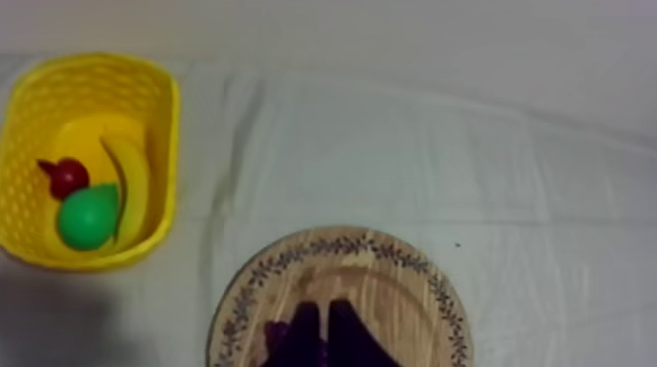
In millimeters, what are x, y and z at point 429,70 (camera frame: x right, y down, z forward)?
(156, -175, 649)

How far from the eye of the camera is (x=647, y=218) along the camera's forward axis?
0.729 m

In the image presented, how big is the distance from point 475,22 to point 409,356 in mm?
459

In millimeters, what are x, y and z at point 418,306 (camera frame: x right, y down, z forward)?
(120, 162, 555)

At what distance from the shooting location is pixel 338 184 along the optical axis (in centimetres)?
59.0

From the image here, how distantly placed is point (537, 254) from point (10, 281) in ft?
2.395

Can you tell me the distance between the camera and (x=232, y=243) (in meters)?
0.515

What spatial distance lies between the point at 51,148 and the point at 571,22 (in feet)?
2.405

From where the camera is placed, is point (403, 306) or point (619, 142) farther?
point (619, 142)

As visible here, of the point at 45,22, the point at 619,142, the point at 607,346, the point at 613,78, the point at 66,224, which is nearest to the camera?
the point at 66,224

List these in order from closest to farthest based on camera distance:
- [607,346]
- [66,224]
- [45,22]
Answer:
1. [66,224]
2. [45,22]
3. [607,346]

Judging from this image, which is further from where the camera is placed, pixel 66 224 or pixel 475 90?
pixel 475 90

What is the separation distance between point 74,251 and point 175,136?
0.580 ft

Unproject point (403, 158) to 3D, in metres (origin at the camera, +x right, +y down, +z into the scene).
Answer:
(0.109, -0.036, 0.634)

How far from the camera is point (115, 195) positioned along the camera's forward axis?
1.479ft

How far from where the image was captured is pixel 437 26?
565 mm

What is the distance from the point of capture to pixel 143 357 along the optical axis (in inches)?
16.78

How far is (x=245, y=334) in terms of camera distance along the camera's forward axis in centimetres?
47.3

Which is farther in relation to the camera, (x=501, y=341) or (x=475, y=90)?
(x=475, y=90)

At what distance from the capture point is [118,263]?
15.16 inches

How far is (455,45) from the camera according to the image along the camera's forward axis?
602 mm

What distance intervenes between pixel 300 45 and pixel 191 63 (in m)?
0.157

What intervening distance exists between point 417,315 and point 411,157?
23.0 cm
